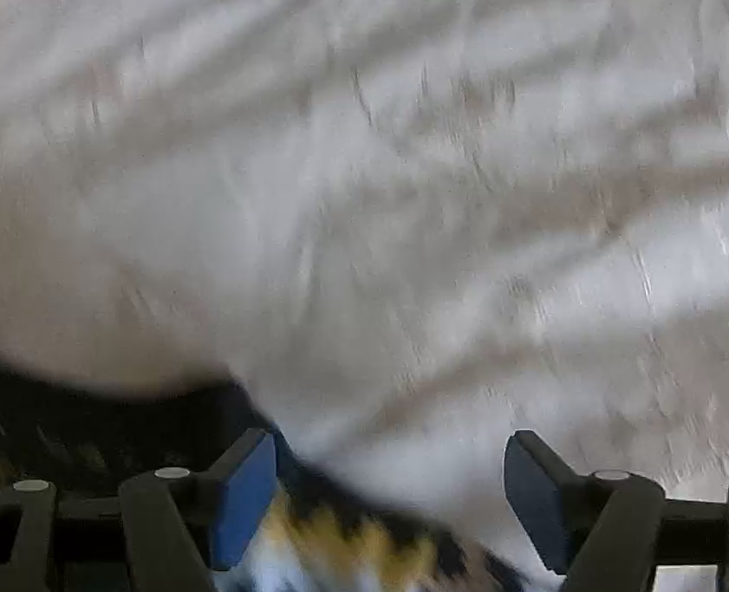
How far does the camera sit from point column 142, row 420?
21.5 centimetres

How far back from the lens is point column 587, row 368?
19.0 centimetres

Estimate the distance between the camera and point column 588, row 102.
24.4 centimetres

What's the camera depth reading for point column 70, row 217?
27.6 centimetres

Nearer to camera: point column 565, row 246, or point column 272, row 578?
point column 272, row 578

Tell me the distance from the viewpoint to point column 723, row 460.
16.6 centimetres

how far is it point column 70, row 217 to point column 565, row 246
21.6 centimetres

